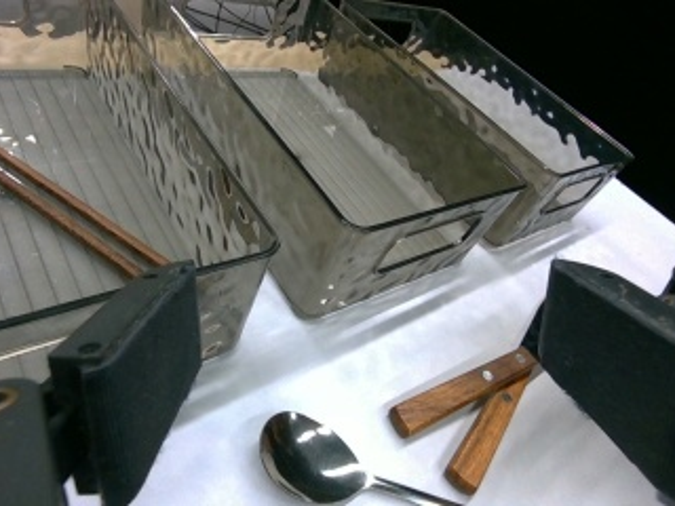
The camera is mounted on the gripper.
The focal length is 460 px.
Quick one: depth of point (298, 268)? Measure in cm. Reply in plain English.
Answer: It's about 24.2 centimetres away.
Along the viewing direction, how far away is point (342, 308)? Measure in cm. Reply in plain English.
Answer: 27.0 centimetres from the camera.
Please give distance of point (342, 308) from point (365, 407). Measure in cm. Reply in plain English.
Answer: approx 6.1 centimetres
